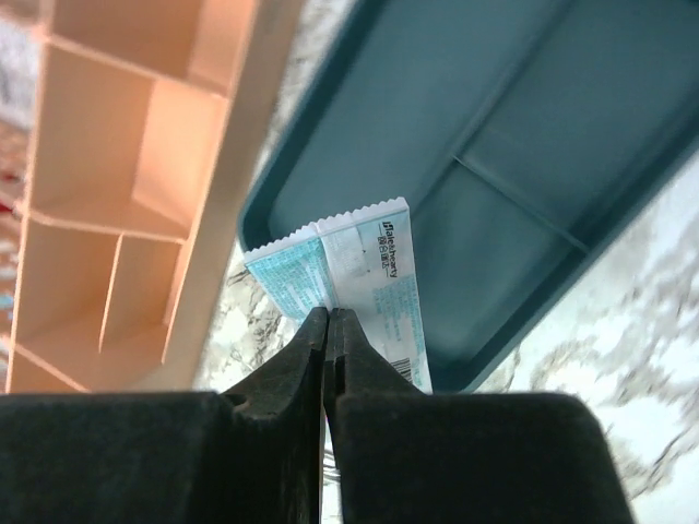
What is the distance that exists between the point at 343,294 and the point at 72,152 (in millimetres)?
163

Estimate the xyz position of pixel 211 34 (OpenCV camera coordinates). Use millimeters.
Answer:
(-79, -130, 241)

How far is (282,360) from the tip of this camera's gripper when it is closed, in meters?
0.054

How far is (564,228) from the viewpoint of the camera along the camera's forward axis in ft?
0.686

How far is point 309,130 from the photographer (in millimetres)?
234

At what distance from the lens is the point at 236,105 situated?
213mm

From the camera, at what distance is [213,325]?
0.296m

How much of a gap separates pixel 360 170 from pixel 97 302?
18.4 centimetres

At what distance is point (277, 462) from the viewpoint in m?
0.051

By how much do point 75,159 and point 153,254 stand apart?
6.4 centimetres

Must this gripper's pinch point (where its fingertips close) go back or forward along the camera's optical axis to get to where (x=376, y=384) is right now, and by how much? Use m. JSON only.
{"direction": "back", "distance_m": 0.067}

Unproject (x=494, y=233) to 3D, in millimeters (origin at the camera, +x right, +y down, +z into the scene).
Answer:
(73, -16, 221)

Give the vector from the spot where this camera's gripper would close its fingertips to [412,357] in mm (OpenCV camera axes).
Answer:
(30, 18, 17)

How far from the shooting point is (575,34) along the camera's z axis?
19.1 centimetres

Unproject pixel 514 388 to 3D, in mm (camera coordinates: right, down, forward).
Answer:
(91, 69, 237)

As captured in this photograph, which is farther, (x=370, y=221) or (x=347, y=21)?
(x=347, y=21)

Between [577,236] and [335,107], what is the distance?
0.140 m

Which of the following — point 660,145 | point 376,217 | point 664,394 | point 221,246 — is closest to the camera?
point 376,217

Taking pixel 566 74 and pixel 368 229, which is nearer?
pixel 368 229

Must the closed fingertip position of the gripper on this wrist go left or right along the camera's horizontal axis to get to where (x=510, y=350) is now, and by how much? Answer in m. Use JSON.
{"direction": "right", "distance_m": 0.084}

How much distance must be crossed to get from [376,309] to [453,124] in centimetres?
11.5

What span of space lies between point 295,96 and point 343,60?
3.8cm

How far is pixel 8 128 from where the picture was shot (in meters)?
0.286

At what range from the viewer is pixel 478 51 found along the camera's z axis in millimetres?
204

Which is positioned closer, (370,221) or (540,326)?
(370,221)

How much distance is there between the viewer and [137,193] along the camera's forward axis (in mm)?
257

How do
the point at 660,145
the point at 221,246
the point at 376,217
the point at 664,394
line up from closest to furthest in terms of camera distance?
the point at 376,217, the point at 660,145, the point at 664,394, the point at 221,246
